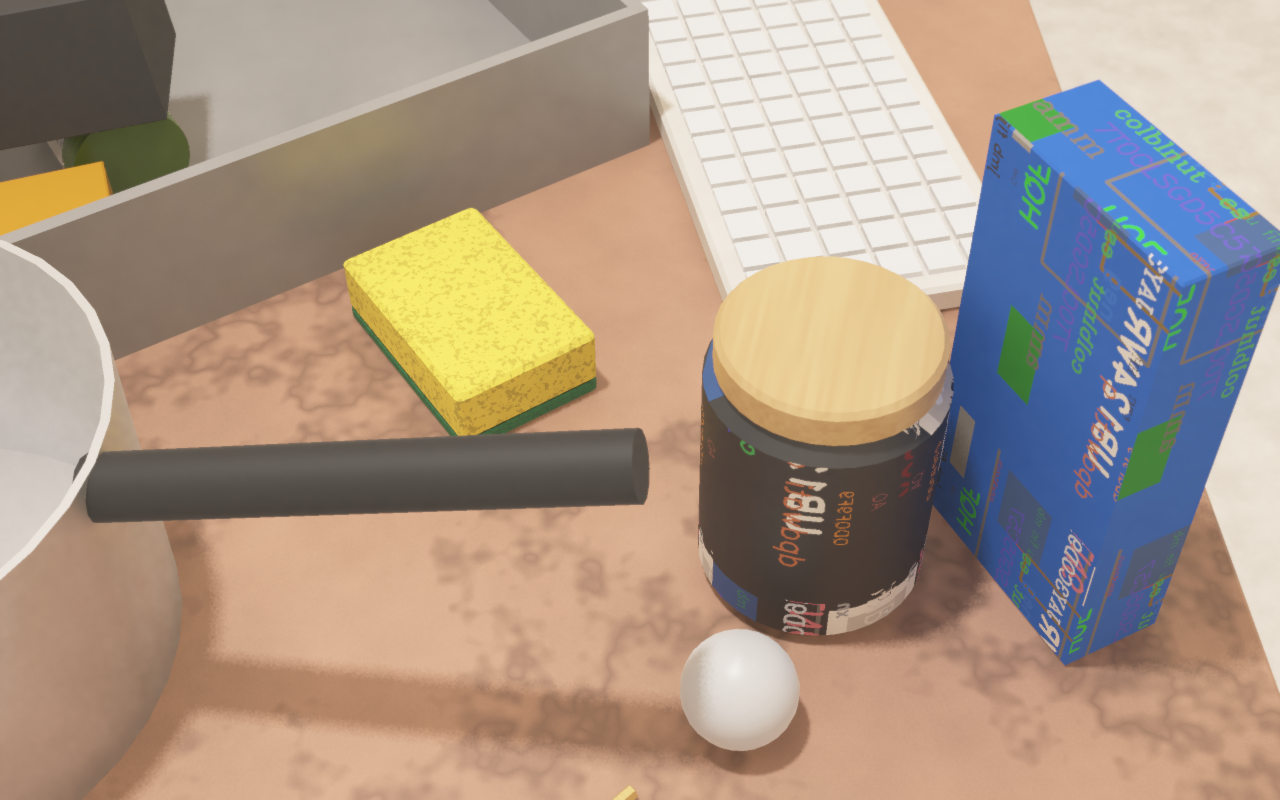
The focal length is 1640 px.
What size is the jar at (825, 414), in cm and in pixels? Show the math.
Actual span ≈ 13.3 cm
Edge pixels: (820, 634), (830, 256)
Apparent span = sqrt((830 - 820)^2 + (634 - 256)^2) = 378 px
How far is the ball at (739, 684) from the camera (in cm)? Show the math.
Actual span ≈ 3.9 cm
Edge pixels: (739, 629), (739, 750)
Apparent span = 750 - 629 = 121 px
Depth = focal length * actual span / apparent span = 1640 * 3.9 / 121 = 52.9 cm
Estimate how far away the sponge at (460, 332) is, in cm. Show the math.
Actual span ≈ 6.9 cm
Edge pixels: (404, 378), (535, 272)
Apparent span = sqrt((535 - 404)^2 + (378 - 272)^2) = 169 px
Depth = focal length * actual span / apparent span = 1640 * 6.9 / 169 = 67.0 cm
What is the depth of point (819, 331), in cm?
52.7
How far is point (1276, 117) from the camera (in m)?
1.987
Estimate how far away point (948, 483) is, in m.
0.608
